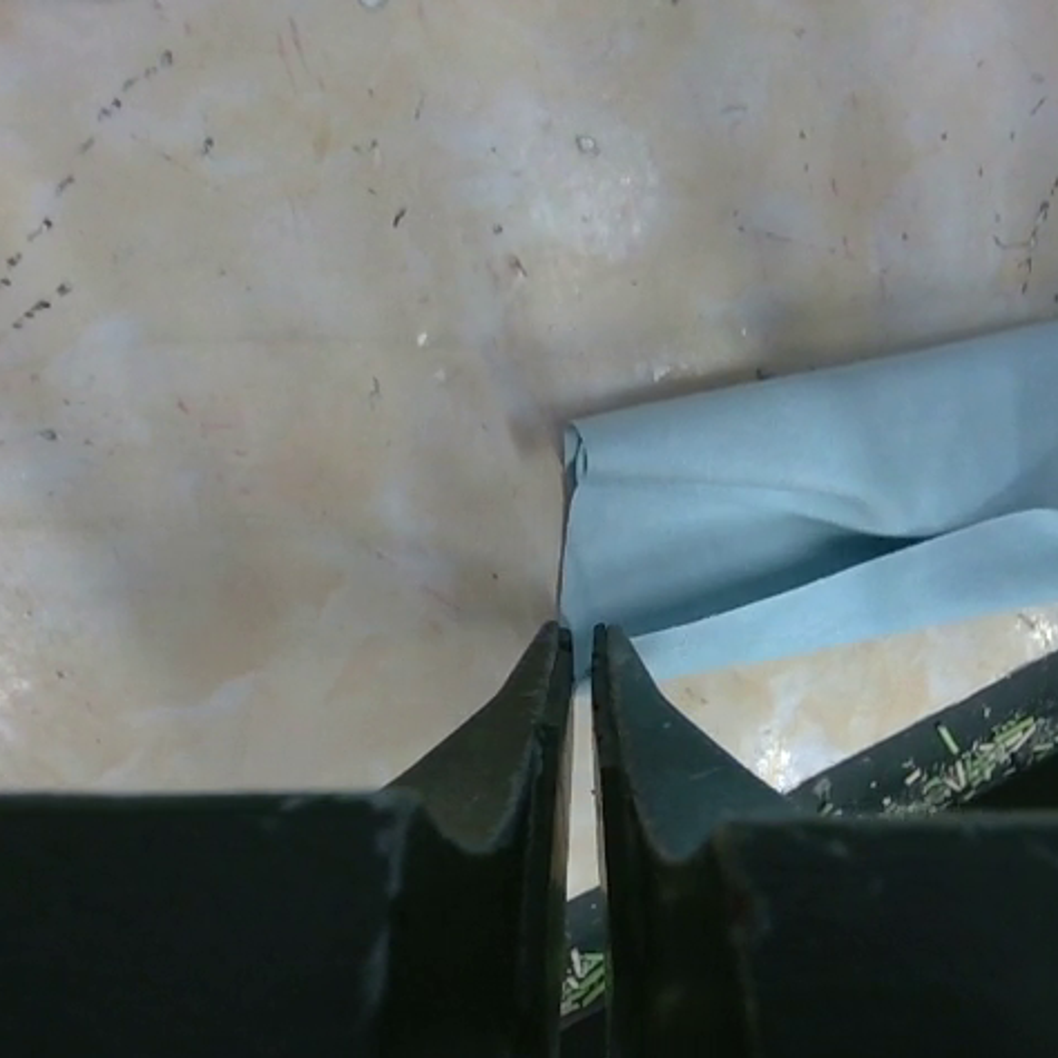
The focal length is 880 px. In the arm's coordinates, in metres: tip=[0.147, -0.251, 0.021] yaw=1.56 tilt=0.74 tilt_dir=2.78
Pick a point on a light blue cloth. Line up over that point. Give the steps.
Light blue cloth: at (773, 518)
Spot straight below the gripper: (566, 630)
Error right in the picture ≈ 0.040 m
Error up in the picture ≈ 0.019 m
Picture right, in the arm's axes = (cos(yaw), sin(yaw)) = (cos(1.56), sin(1.56)) = (0.011, 1.000)
Picture up, in the arm's axes = (-sin(yaw), cos(yaw)) = (-1.000, 0.011)
Move = error right × picture right + error up × picture up = 0.040 × (0.011, 1.000) + 0.019 × (-1.000, 0.011) = (-0.019, 0.040) m
Goal = tip + move = (0.147, -0.251) + (-0.019, 0.040) = (0.128, -0.211) m
Length of the move = √((-0.019)² + 0.040²) = 0.044 m
Lined up to begin with (within 0.02 m)? 0.044 ≥ 0.02, so no
